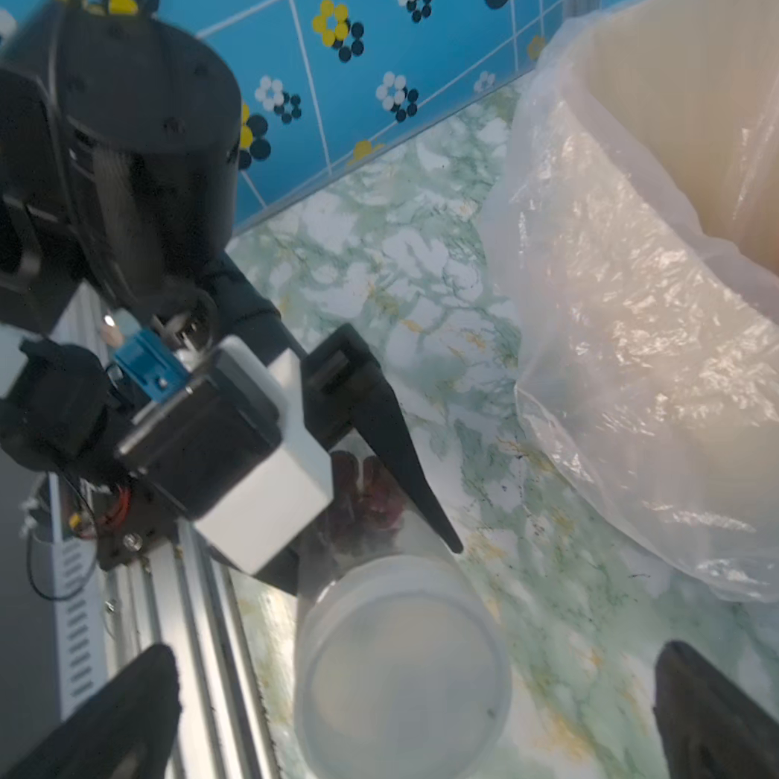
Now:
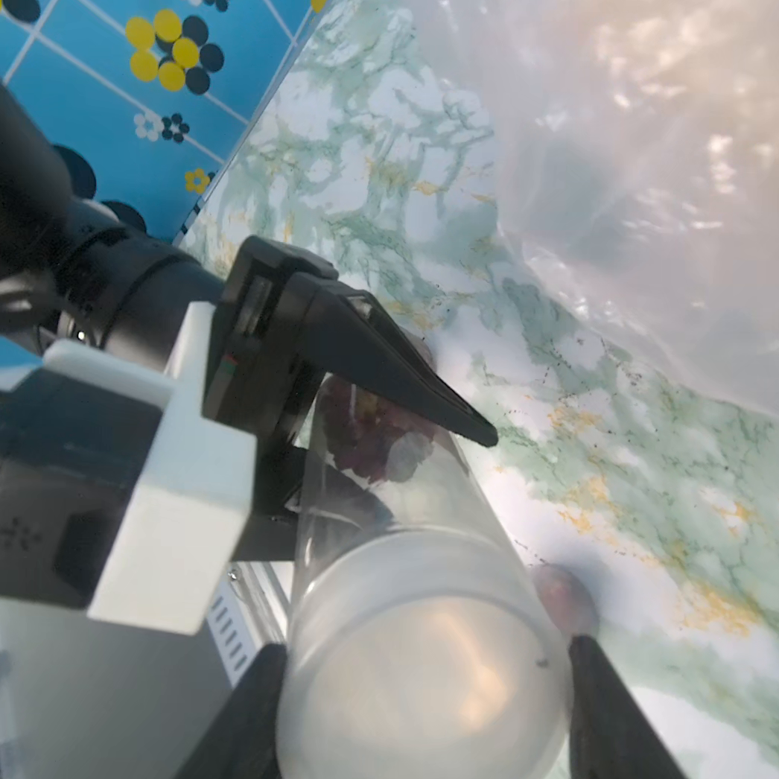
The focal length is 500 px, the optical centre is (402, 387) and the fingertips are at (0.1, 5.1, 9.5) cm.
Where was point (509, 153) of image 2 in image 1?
[538, 349]
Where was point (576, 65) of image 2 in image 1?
[601, 332]
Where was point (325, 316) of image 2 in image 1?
[379, 400]
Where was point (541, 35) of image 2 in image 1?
[586, 308]
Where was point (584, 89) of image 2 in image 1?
[602, 344]
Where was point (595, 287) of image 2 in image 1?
[571, 445]
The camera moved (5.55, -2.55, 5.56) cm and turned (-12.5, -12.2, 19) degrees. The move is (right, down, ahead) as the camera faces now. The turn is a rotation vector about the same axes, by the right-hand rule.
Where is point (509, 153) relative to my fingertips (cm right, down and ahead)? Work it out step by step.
Same point in image 1: (538, 349)
Lens distortion: small
With the camera's turn undone = (538, 349) rotated by (12.5, 12.2, -19) degrees = (628, 160)
Disparity in x = 628 - 509 = 119 px
Pixels from centre = 628 - 402 = 226 px
Depth = (focal length * move right - pixels from centre * move ahead) / disparity = (500 * 5.55 - 226 * 5.56) / 119 = (2775 - 1256.56) / 119 = 1518.44 / 119 = 12.8 cm
Right of the camera: about 2.7 cm
Down from the camera: about -5.6 cm
Offset = (right, down, depth) - fingertips = (2.7, -5.6, 12.8) - (0.1, 5.1, 9.5) = (2.6, -10.7, 3.3) cm
Between the fingers? no
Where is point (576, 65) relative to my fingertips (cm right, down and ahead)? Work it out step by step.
Same point in image 1: (601, 332)
Lens distortion: small
With the camera's turn undone = (601, 332) rotated by (12.5, 12.2, -19) degrees = (700, 110)
Disparity in x = 700 - 576 = 124 px
Pixels from centre = 700 - 402 = 298 px
Depth = (focal length * move right - pixels from centre * move ahead) / disparity = (500 * 5.55 - 298 * 5.56) / 124 = (2775 - 1656.88) / 124 = 1118.12 / 124 = 9.0 cm
Right of the camera: about 3.1 cm
Down from the camera: about -5.4 cm
Offset = (right, down, depth) - fingertips = (3.1, -5.4, 9.0) - (0.1, 5.1, 9.5) = (3.0, -10.5, -0.5) cm
Between the fingers? no
